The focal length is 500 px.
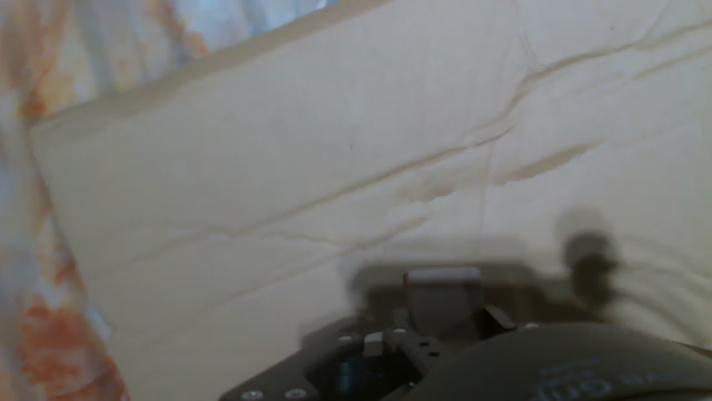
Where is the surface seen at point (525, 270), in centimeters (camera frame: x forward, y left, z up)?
(27.0, -8.7, -3.6)

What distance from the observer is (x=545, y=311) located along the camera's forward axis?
0.27m

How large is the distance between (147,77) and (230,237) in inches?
3.95

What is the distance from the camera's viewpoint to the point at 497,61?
0.874 ft

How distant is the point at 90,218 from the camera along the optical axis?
273mm

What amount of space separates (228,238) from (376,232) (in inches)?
3.15

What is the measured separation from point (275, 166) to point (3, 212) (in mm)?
155

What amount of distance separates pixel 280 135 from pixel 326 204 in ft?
0.14

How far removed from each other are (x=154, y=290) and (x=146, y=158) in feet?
0.23

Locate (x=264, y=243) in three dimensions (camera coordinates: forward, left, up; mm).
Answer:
(271, 53, -22)

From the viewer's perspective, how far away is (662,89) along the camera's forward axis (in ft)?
0.87

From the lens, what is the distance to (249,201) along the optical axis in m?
0.27

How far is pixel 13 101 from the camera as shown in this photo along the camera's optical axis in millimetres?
279

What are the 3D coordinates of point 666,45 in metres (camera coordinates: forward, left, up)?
(0.265, -0.159, 0.083)

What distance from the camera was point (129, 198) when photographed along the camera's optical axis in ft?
0.89

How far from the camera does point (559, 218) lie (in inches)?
10.61

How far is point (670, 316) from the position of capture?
10.55 inches

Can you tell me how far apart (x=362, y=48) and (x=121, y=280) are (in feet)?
0.59
